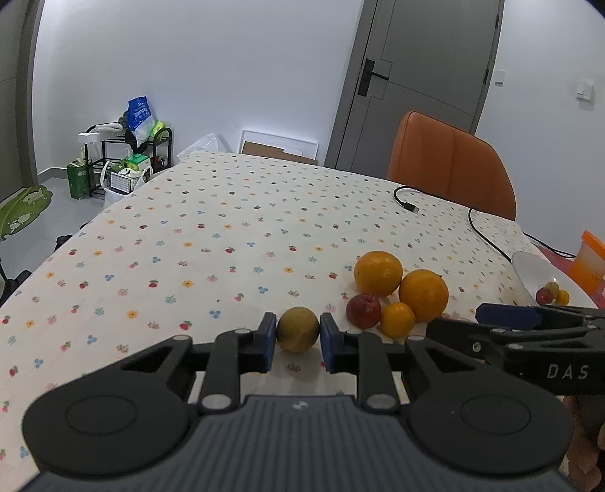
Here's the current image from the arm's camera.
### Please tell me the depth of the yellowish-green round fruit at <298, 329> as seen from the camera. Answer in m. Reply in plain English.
Maybe 0.14 m.

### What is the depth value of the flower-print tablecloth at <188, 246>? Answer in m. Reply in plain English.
I'd say 0.23 m.

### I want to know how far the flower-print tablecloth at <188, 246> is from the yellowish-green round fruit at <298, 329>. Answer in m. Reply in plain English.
It's about 0.13 m.

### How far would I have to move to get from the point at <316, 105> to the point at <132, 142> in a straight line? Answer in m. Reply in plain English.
approx 1.17 m

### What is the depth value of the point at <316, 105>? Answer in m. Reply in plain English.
1.49 m or so.

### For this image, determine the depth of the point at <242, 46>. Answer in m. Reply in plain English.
Estimated at 1.30 m.

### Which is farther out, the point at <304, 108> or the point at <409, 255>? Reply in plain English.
The point at <304, 108> is deeper.

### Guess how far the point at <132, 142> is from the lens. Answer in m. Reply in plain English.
1.47 m from the camera.

